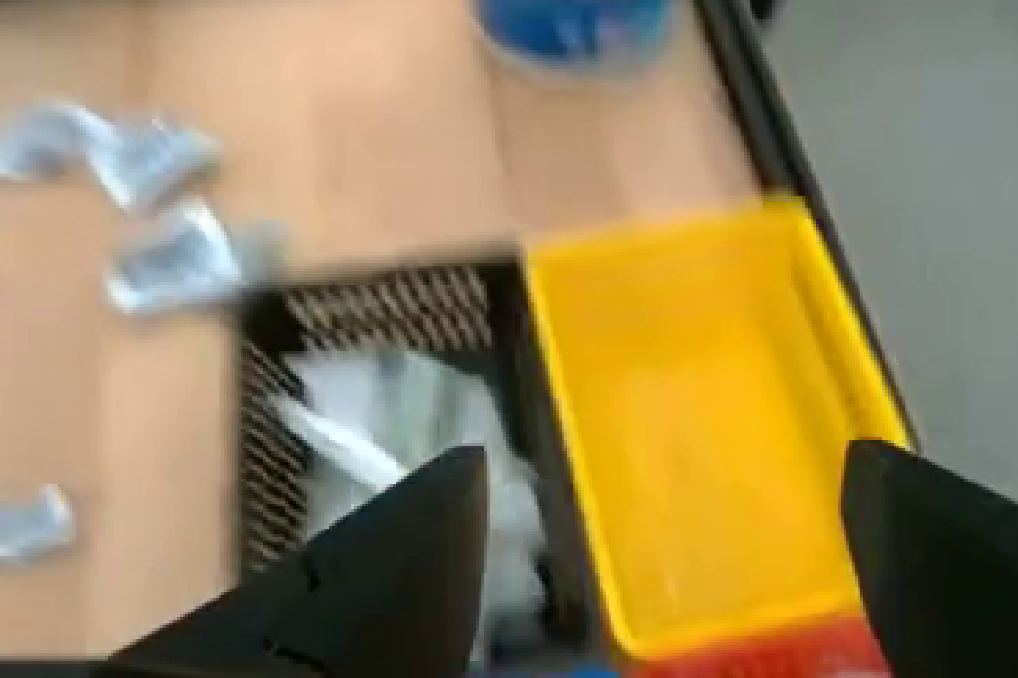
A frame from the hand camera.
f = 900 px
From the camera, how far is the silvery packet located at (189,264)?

402 mm

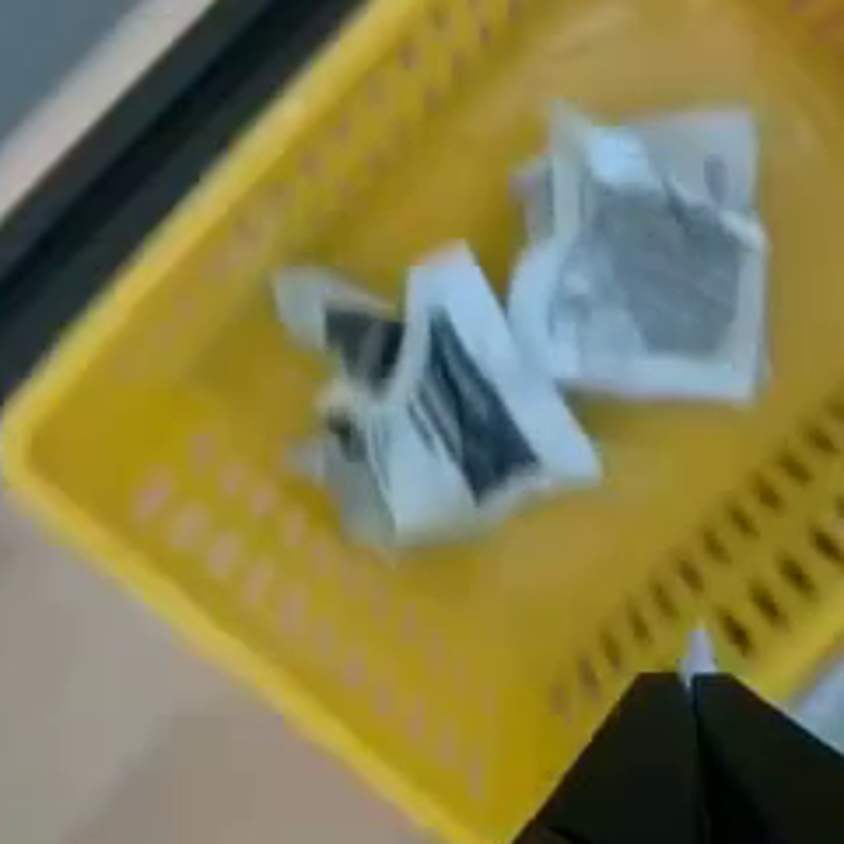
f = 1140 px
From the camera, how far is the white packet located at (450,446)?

203 mm

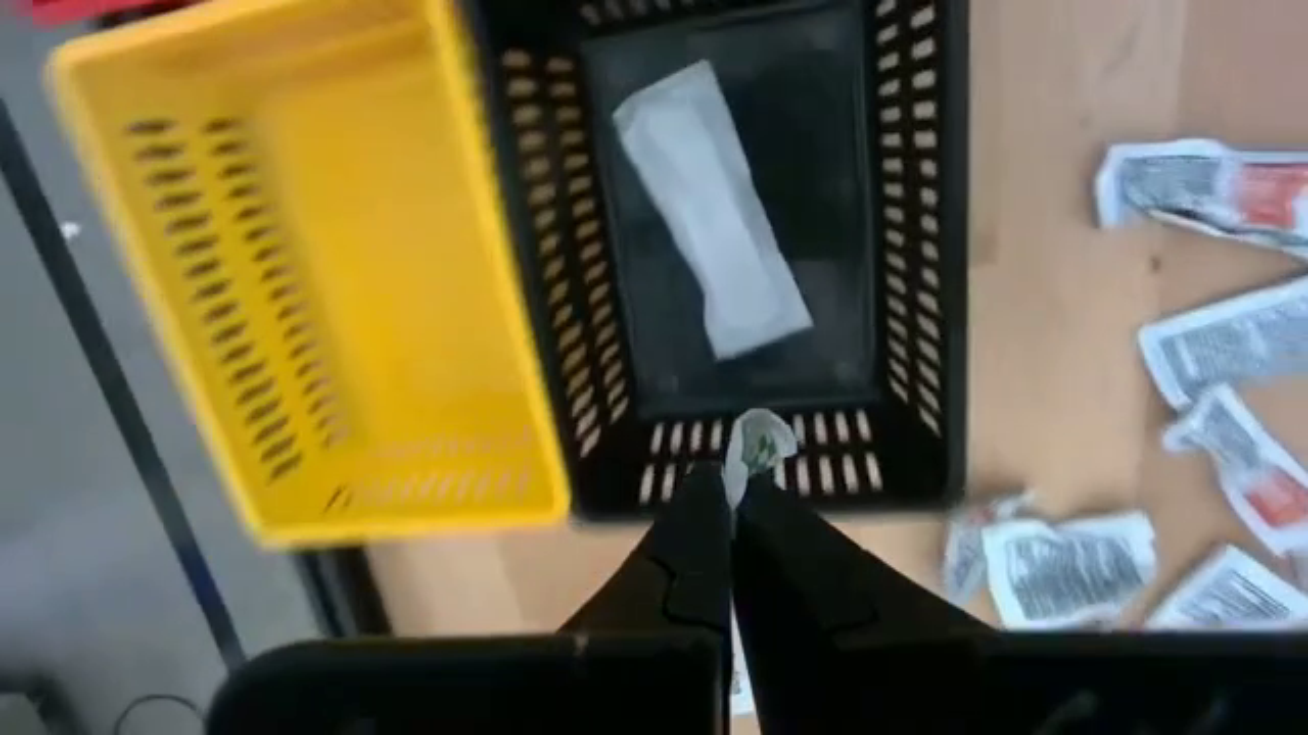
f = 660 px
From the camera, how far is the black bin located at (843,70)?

190 mm

